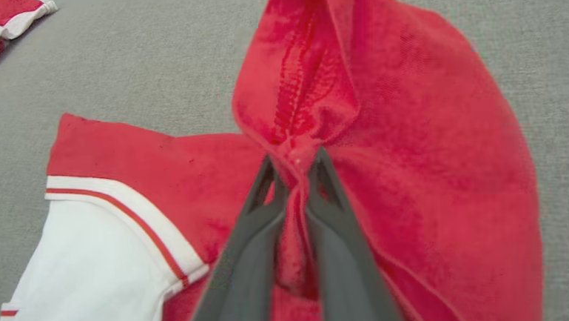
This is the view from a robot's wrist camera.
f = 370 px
Operator: Is the spot at pixel x=217, y=62 at less than 51 centimeters from the camera? Write 1 for yes and 0 for no.
Robot: 1
Operator: The spot at pixel x=196, y=176 is how far from the camera? Tell me briefly.
Robot: Roughly 22.5 centimeters.
Operator: The spot at pixel x=93, y=54 is how far from the camera? Tell me briefly.
Robot: About 37.5 centimeters.
Operator: What distance separates the spot at pixel x=84, y=92 from the camera? Tell me briefly.
Robot: The depth is 34.3 centimeters.
Operator: Of the two, the spot at pixel x=561, y=262 and the spot at pixel x=25, y=169, which one is farther back? Tell me briefly.
Robot: The spot at pixel x=25, y=169, by depth.
